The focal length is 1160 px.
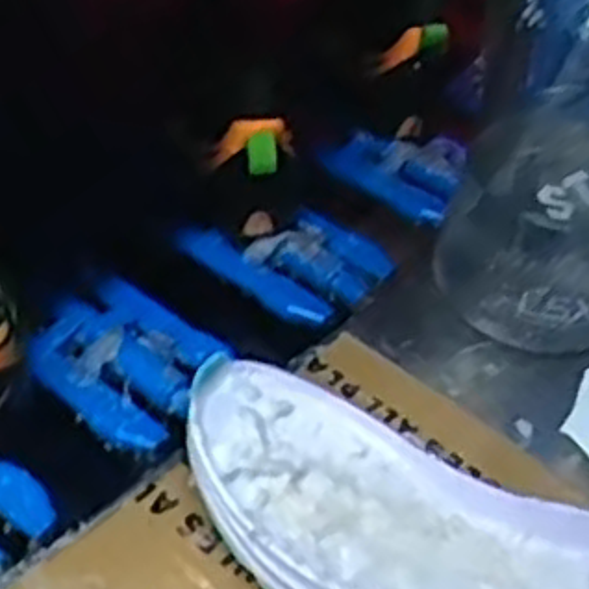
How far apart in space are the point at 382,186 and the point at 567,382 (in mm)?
247

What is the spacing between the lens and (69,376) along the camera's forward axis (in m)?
0.67

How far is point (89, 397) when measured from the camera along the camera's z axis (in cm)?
66.4

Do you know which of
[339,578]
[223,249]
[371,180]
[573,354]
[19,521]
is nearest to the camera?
[339,578]

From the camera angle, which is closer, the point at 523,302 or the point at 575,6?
the point at 575,6

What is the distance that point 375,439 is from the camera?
570 mm

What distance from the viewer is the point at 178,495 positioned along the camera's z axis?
559 millimetres

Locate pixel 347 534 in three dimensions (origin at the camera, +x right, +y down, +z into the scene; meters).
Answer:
(0.024, 0.110, 0.530)

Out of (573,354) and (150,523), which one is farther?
(573,354)

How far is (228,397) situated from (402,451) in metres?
0.09

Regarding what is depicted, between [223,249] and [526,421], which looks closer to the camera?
[526,421]

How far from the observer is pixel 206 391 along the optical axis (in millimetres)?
547

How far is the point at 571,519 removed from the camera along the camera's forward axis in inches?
20.91

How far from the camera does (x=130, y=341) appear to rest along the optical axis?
682 millimetres

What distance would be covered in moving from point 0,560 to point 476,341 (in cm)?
28.9

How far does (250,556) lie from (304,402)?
0.292 feet

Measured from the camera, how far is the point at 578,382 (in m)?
0.67

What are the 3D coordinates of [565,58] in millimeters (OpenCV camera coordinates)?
(133, -116, 565)

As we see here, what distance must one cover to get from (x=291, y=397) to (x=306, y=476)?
0.04 m

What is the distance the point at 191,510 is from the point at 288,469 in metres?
0.05

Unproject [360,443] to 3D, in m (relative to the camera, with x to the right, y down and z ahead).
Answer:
(0.032, 0.073, 0.567)

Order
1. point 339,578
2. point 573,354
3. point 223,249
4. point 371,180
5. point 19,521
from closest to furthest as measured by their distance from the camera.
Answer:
point 339,578, point 19,521, point 573,354, point 223,249, point 371,180

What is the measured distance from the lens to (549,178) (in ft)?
2.03
